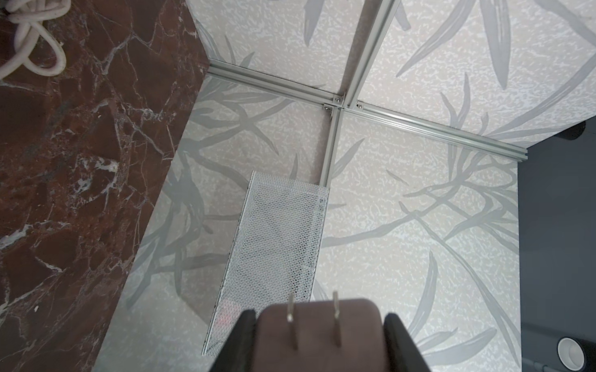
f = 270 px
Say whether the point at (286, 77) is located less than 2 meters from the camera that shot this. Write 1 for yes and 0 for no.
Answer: 1
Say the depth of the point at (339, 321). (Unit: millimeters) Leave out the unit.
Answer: 83
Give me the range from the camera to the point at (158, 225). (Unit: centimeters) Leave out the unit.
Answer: 69.2
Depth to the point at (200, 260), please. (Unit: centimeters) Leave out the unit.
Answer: 67.8
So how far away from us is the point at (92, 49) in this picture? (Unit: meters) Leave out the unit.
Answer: 0.384
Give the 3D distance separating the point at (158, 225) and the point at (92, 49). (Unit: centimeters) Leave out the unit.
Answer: 40.3
